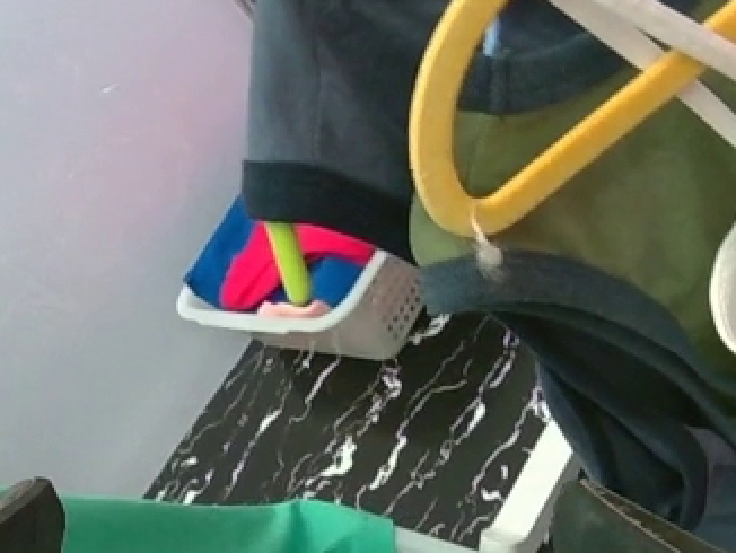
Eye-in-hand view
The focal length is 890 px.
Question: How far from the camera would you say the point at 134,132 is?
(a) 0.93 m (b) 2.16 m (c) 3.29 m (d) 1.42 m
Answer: (a)

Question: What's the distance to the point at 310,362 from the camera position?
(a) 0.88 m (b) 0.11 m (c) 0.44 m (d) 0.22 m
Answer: (a)

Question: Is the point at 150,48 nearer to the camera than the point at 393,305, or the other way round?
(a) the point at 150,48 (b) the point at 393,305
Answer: (b)

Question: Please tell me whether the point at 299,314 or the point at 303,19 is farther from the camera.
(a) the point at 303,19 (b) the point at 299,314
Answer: (b)

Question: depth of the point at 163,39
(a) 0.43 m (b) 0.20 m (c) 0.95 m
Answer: (c)

